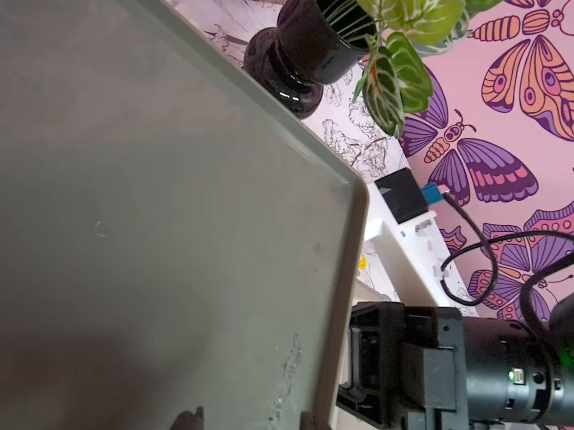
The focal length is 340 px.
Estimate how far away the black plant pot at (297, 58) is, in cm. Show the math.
Actual size: about 8.4 cm
Opposite edges: (281, 10), (347, 69)
Apparent size = sqrt((347 - 281)^2 + (69 - 10)^2) = 89 px
Distance from the camera = focal length * actual size / apparent size = 340 * 8.4 / 89 = 32.1 cm
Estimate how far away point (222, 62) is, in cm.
16.6
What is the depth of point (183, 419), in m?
0.090
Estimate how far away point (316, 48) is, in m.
0.319
